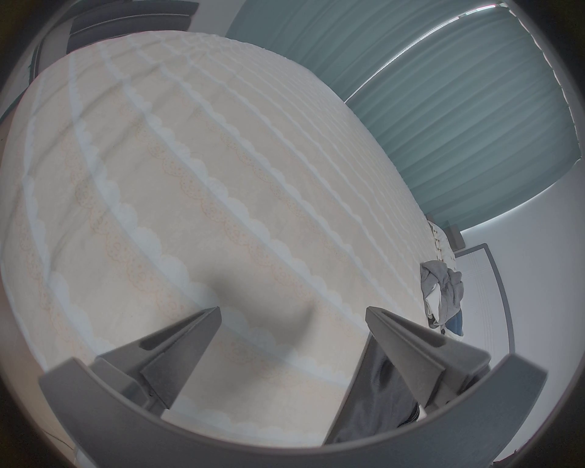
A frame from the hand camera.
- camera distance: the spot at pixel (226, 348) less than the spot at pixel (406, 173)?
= Yes.
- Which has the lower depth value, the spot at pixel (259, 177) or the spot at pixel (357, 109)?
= spot at pixel (259, 177)
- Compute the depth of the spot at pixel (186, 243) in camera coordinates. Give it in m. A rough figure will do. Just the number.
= 0.11
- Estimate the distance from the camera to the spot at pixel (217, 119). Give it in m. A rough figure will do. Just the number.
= 0.17
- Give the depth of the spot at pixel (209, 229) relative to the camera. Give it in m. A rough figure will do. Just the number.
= 0.12
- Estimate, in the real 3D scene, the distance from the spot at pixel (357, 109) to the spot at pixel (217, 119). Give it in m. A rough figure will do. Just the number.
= 1.43
